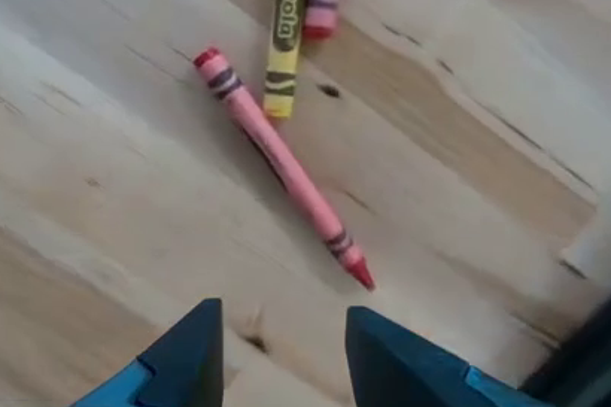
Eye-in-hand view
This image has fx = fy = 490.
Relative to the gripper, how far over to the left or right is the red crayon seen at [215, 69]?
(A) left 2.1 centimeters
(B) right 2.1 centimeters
A
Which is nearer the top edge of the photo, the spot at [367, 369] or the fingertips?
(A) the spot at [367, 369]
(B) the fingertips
B
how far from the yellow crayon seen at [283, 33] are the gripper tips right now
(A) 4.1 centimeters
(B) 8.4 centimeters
B
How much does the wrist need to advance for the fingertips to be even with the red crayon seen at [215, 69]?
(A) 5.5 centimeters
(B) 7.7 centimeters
A
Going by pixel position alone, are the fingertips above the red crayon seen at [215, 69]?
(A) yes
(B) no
B
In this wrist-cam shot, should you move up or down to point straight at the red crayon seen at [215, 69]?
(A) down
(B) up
B
